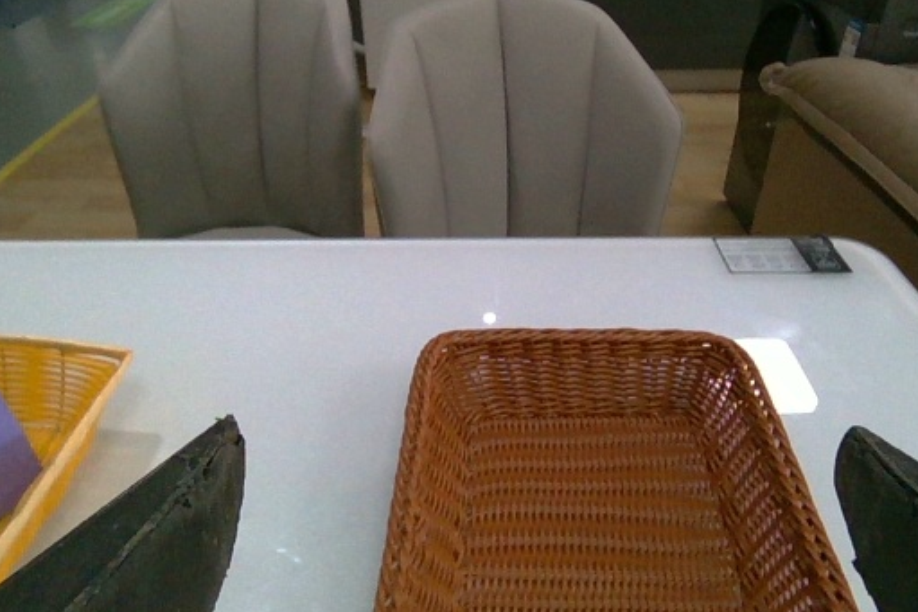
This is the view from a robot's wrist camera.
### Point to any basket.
(430, 566)

